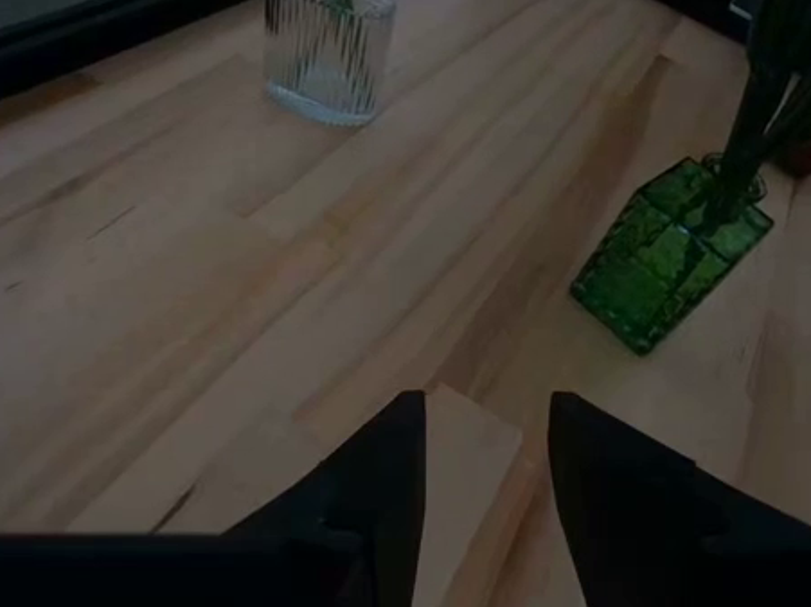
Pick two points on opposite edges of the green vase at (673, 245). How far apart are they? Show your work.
Physical size ≈ 5.2 cm
Opposite edges: (629, 201), (714, 286)
Apparent size = √((714 - 629)² + (286 - 201)²) = 120 px
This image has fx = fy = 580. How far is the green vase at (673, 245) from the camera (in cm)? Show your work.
Distance = focal length × physical size / apparent size = 580 × 5.2 / 120 = 25.1 cm
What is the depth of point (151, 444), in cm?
20.4
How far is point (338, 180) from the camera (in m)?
0.308
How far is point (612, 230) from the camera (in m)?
0.273
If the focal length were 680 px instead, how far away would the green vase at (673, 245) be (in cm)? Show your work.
Distance = focal length × physical size / apparent size = 680 × 5.2 / 120 = 29.5 cm
